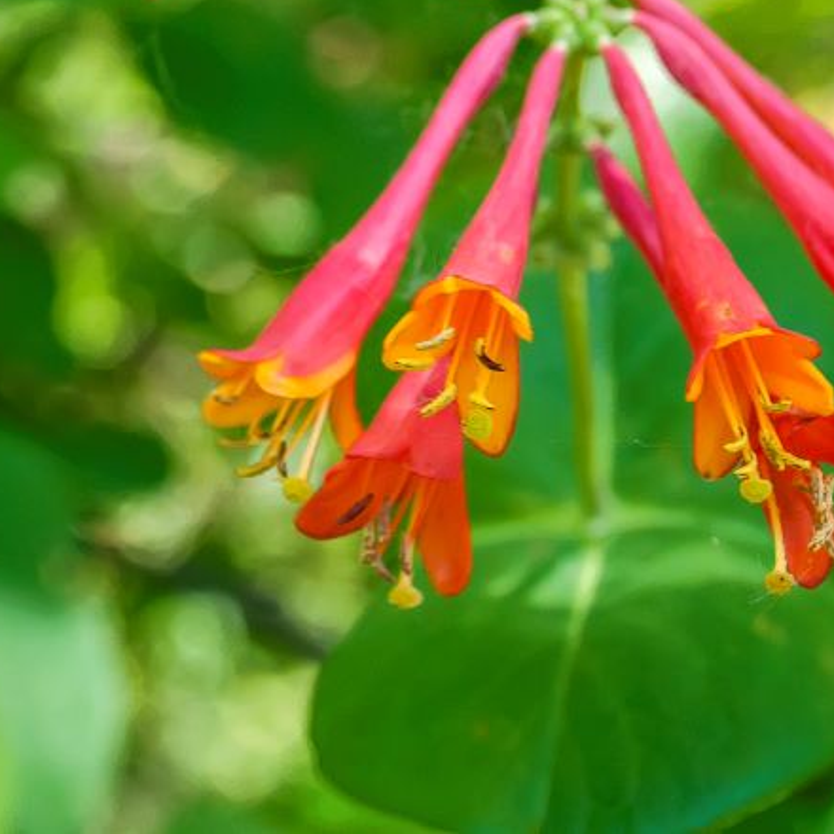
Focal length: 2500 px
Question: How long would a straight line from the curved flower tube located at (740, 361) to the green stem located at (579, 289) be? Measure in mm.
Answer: 20

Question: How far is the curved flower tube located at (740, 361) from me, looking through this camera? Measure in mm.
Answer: 209

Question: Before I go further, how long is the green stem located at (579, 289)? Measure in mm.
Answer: 42

